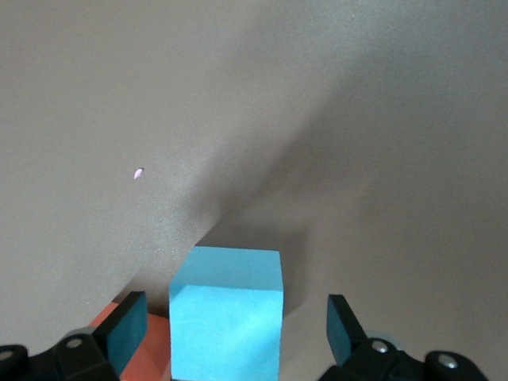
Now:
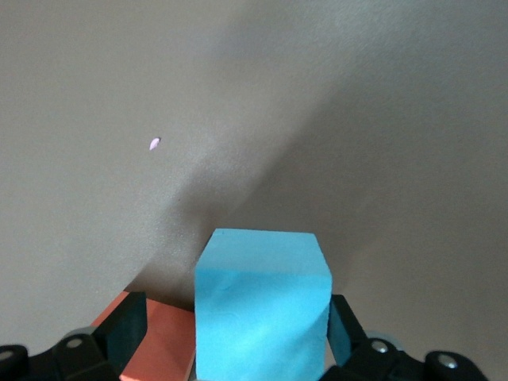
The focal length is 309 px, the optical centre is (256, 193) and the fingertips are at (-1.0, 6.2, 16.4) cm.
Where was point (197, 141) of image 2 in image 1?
[175, 171]
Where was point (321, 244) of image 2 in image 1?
[283, 261]
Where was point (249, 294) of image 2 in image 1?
[215, 306]
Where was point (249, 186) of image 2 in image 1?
[222, 209]
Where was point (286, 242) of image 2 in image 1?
[252, 259]
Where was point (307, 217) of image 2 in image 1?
[275, 235]
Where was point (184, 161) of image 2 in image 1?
[164, 188]
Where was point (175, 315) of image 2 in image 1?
[155, 323]
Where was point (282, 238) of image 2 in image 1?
[249, 255]
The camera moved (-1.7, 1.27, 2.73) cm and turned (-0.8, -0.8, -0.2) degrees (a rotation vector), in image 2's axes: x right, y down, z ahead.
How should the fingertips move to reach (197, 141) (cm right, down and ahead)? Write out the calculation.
In image 1: (175, 171)
Lens distortion: small
Without the rotation = (175, 171) rotated by (0.8, 0.8, 0.2) degrees = (180, 166)
Disparity in y = 166 − 141 = 25 px
Pixels from centre = 166 − 193 = -27 px
Depth = (focal length × move down − pixels from centre × move ahead) / disparity = (309 × 1.27 − (-27) × 2.73) / 25 = (392.43 − (-73.71)) / 25 = 466.14 / 25 = 18.6 cm
Right of the camera = (x − centre x) × depth / focal length = (197 − 256) × 18.6 / 309 = -3.6 cm
Down from the camera = (y − centre y) × depth / focal length = (141 − 193) × 18.6 / 309 = -3.1 cm
Offset = (right, down, depth) − fingertips = (-3.6, -3.1, 18.6) − (-1.0, 6.2, 16.4) = (-2.6, -9.3, 2.2) cm
Would closing now pinch that exact spot? no
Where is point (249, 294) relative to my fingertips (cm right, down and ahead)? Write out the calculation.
In image 1: (215, 306)
Lens distortion: small
Without the rotation = (215, 306) rotated by (0.8, 0.8, 0.2) degrees = (219, 301)
Disparity in x = 219 − 249 = -30 px
Pixels from centre = 219 − 256 = -37 px
Depth = (focal length × move right − pixels from centre × move ahead) / disparity = (309 × (-1.7) − (-37) × 2.73) / (-30) = (-525.3 − (-101.01)) / (-30) = -424.29 / (-30) = 14.1 cm
Right of the camera = (x − centre x) × depth / focal length = (249 − 256) × 14.1 / 309 = -0.3 cm
Down from the camera = (y − centre y) × depth / focal length = (294 − 193) × 14.1 / 309 = 4.6 cm
Offset = (right, down, depth) − fingertips = (-0.3, 4.6, 14.1) − (-1.0, 6.2, 16.4) = (0.7, -1.6, -2.3) cm
Would closing now pinch that exact spot? maybe
